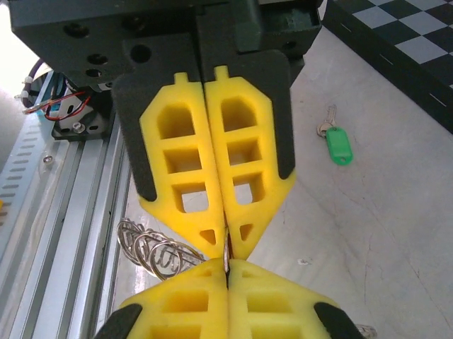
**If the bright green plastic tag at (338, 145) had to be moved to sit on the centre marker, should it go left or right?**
Left.

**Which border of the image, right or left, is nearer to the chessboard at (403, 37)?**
Right.

